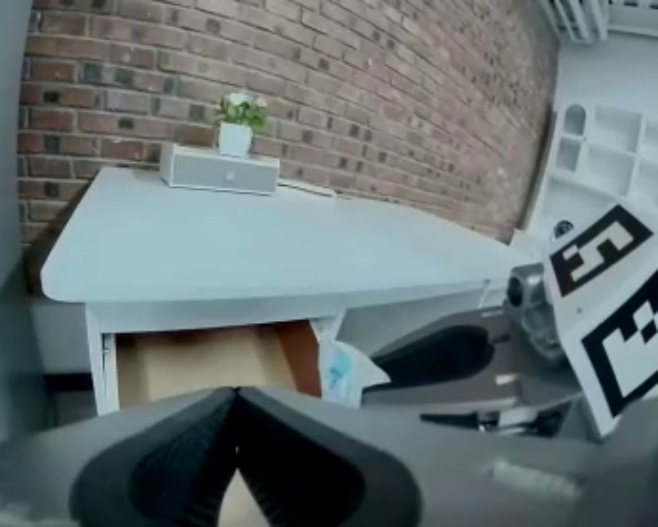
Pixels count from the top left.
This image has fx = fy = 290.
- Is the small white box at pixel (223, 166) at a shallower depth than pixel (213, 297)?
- no
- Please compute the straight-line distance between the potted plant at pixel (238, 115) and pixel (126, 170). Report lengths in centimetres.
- About 29.2 cm.
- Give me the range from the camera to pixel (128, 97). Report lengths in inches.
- Looks like 19.1 in.
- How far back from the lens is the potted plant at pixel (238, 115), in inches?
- It's 20.8 in away.
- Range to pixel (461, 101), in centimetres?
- Roughly 129.1 cm from the viewpoint.
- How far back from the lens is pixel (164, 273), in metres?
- Depth: 0.196 m.
